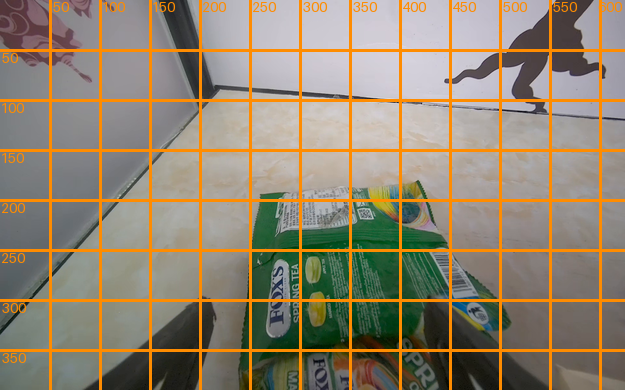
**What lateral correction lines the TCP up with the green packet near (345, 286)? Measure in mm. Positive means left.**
-21

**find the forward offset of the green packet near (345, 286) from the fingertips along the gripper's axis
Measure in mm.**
38

